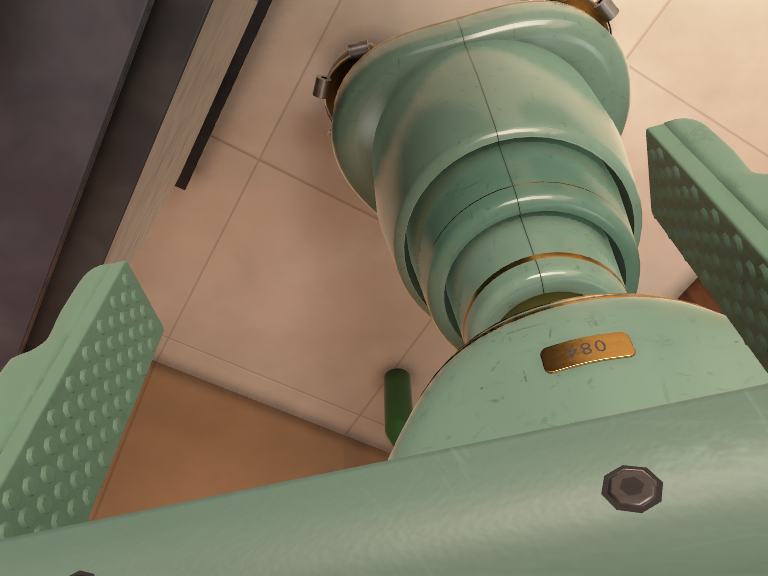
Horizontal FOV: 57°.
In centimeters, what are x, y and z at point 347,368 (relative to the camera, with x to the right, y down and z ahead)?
(-8.7, 19.1, 168.2)

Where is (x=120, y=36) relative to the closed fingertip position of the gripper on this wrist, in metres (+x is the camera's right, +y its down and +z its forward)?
(-0.155, -0.137, 0.264)

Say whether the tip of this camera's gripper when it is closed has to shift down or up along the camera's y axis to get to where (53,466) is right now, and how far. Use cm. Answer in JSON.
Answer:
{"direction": "down", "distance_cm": 4.0}

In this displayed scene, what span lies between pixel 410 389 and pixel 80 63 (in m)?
1.295

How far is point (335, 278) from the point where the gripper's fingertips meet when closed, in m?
1.393

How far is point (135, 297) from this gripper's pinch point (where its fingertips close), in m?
0.055

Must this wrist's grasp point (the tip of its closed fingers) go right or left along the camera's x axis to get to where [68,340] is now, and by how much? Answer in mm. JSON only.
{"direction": "left", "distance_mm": 59}

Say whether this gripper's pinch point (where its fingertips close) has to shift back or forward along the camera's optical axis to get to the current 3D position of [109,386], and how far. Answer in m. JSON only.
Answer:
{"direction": "back", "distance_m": 0.018}

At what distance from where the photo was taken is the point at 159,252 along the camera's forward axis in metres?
1.497

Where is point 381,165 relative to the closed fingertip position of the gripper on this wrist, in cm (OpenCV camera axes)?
(-0.4, -15.6, 81.6)

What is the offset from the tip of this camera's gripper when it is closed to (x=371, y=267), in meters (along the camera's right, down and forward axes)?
(-0.027, -0.033, 1.375)

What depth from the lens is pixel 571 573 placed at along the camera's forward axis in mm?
53

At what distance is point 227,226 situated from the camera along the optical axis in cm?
146.6

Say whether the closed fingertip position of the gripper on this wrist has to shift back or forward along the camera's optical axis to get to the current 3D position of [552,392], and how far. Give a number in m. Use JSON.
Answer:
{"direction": "forward", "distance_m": 0.304}

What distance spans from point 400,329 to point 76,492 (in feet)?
4.943

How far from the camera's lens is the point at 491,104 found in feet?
2.783

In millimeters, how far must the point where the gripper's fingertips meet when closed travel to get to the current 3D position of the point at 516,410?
330

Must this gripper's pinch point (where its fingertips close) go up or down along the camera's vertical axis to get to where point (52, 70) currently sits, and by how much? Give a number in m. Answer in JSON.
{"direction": "up", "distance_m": 0.120}

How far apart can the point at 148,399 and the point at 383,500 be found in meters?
1.601

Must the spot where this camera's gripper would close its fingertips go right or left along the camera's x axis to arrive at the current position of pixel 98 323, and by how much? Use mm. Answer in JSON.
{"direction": "left", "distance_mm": 55}
